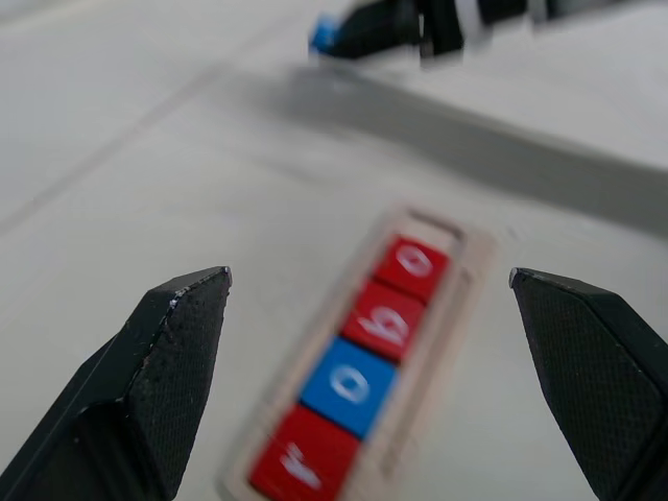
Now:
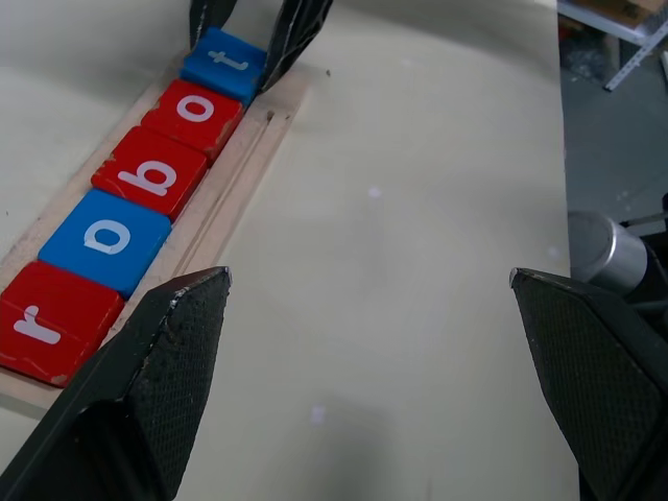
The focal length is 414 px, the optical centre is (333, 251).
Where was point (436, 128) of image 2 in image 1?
[619, 285]
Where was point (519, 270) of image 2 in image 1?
on the gripper
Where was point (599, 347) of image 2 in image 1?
on the gripper
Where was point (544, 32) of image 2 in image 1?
out of view
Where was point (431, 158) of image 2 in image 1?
hidden
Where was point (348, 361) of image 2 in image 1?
out of view
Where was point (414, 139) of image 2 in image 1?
hidden
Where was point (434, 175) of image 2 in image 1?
hidden
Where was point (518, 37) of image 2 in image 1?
out of view
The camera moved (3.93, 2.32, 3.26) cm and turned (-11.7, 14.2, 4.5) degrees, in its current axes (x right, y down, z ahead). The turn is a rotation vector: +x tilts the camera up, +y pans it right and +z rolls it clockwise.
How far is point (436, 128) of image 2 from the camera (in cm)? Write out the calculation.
Match in image 1: (619, 285)
Lens distortion: small
Without the rotation = (619, 285) rotated by (11.7, -14.2, -4.5) degrees = (487, 185)
Disparity in y = 185 - 128 = 57 px
Pixels from centre = 185 - 251 = -66 px
Depth = (focal length · move down - pixels from centre · move ahead) / disparity = (414 · 2.32 - (-66) · 3.26) / 57 = (960.48 - (-215.16)) / 57 = 1175.64 / 57 = 20.6 cm
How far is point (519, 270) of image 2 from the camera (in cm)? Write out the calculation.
Match in image 1: it moves with the camera, so can't triangulate
Depth ≈ 10.2 cm
